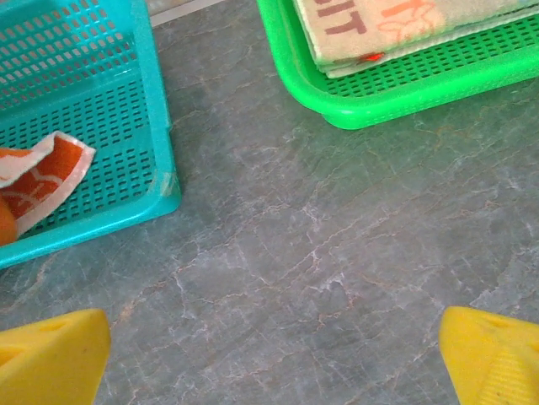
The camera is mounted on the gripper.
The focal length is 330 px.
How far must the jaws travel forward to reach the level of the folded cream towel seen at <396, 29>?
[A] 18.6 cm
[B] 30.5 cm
[B]
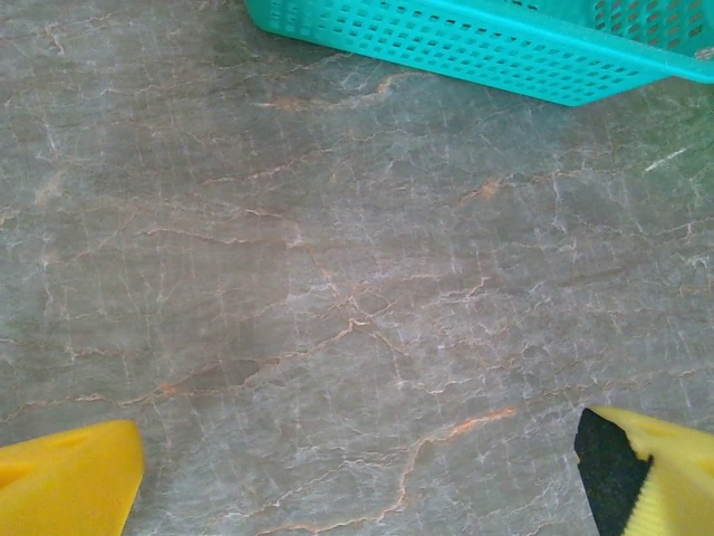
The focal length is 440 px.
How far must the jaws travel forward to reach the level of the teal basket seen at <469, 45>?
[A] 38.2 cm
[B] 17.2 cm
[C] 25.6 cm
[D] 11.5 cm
[C]
